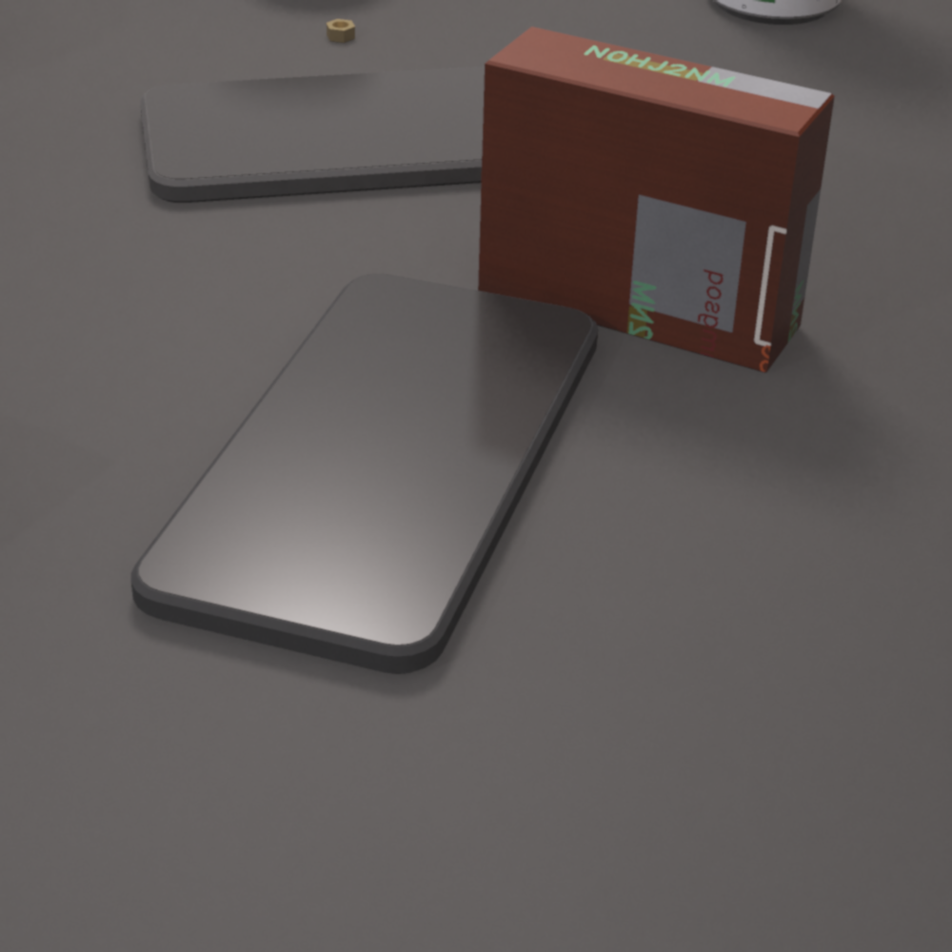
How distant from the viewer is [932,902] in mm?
363

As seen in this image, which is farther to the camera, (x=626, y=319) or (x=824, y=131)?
(x=626, y=319)

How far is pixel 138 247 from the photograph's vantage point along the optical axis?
0.564m

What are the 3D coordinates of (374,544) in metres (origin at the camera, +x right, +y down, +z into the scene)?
(-0.024, 0.016, 0.436)

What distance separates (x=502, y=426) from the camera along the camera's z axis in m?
0.477

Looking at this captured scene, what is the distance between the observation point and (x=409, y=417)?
479 mm

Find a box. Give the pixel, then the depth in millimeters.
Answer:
[651, 193], 501 millimeters

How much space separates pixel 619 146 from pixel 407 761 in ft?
0.623

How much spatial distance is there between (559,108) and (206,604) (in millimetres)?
173

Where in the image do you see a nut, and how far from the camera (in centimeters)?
(340, 30), 68.8 centimeters

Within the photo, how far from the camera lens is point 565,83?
0.496m

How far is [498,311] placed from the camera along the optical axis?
52.2 centimetres

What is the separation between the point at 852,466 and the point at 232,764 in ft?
0.606

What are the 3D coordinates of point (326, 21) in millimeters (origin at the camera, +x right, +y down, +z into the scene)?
(-57, -172, 707)

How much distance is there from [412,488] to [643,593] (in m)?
0.062

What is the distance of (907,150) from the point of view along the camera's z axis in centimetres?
63.0

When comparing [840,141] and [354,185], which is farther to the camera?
[840,141]

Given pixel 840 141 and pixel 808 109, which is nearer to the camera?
pixel 808 109

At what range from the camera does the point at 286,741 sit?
15.53 inches
